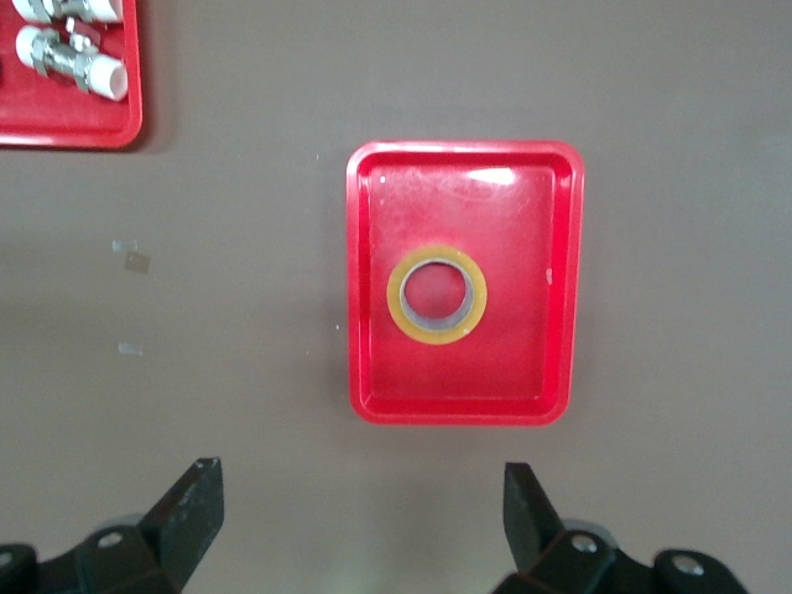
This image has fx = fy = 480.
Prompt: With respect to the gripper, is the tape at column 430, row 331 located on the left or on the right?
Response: right

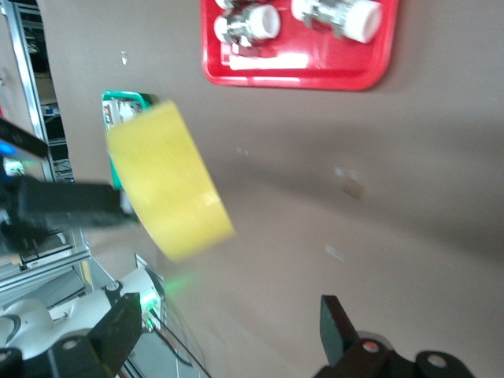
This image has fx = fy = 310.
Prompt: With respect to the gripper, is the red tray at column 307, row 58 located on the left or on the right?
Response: right

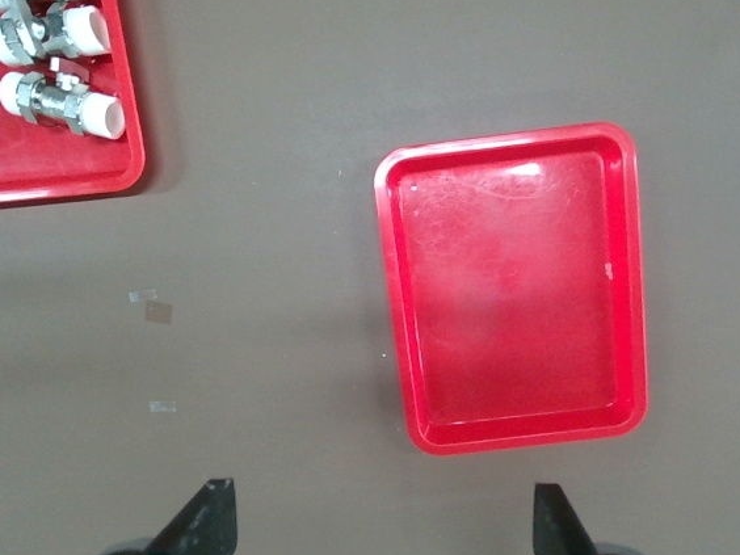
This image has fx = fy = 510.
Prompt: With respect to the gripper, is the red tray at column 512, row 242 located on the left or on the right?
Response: right

